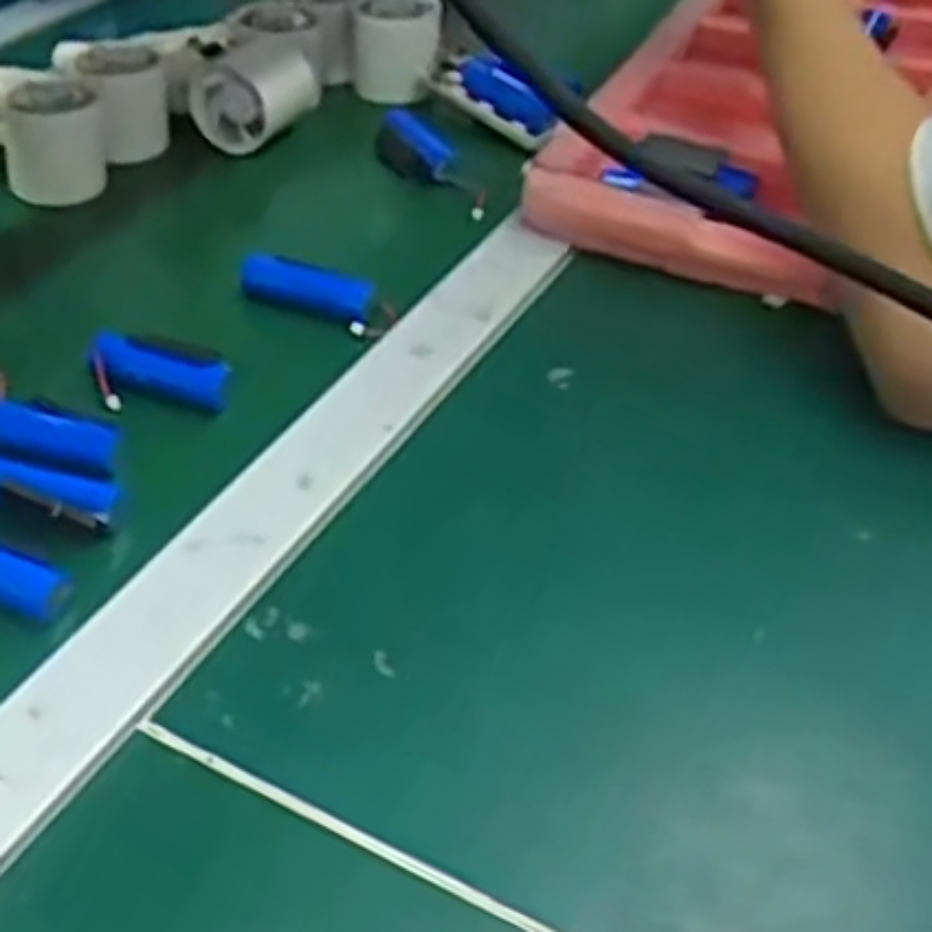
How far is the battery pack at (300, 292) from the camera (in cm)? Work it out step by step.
Edge pixels: (240, 269), (373, 305)
True span ≈ 6.4 cm
Span in pixels = √((373 - 240)² + (305 - 269)²) = 138 px
Focal length ≈ 1320 px
Depth = focal length × true span / span in pixels = 1320 × 6.4 / 138 = 61.2 cm
